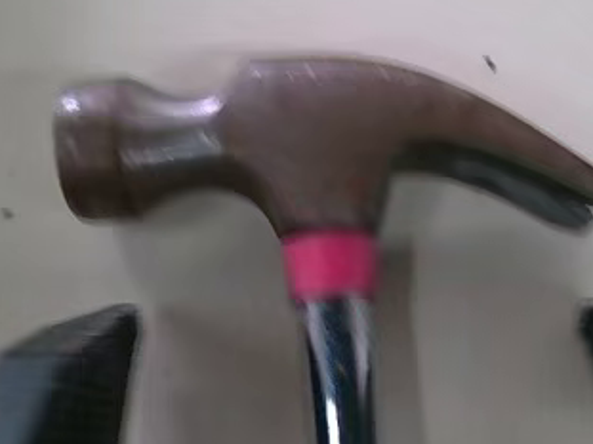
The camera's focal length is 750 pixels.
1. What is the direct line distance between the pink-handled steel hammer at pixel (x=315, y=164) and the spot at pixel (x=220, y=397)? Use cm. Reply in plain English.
Around 3.5 cm.
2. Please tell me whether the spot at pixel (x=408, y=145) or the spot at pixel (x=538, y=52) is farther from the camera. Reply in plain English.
The spot at pixel (x=538, y=52) is the farther one.
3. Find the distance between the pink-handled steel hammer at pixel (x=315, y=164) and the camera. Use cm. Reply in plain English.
Depth: 9.9 cm.
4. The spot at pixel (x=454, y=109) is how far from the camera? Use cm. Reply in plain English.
It's roughly 9.9 cm from the lens.
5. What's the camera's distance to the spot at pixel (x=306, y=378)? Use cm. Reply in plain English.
That's 9.4 cm.
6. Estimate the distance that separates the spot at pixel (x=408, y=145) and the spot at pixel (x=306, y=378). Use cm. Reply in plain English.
Somewhere around 3.3 cm.
